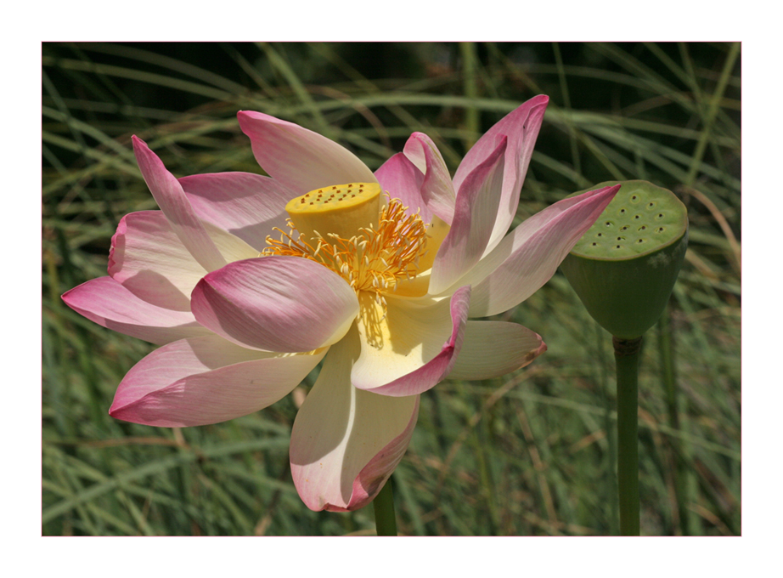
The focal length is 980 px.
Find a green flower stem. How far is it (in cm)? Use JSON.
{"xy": [627, 433], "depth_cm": 41.5}
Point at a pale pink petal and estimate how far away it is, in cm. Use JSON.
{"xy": [205, 382], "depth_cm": 39.4}
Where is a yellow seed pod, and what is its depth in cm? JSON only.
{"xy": [336, 210], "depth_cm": 44.0}
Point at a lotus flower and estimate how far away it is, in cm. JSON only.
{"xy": [330, 287], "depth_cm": 39.6}
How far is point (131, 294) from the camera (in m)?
0.46
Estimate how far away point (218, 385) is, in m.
0.40
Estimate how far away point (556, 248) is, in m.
0.40
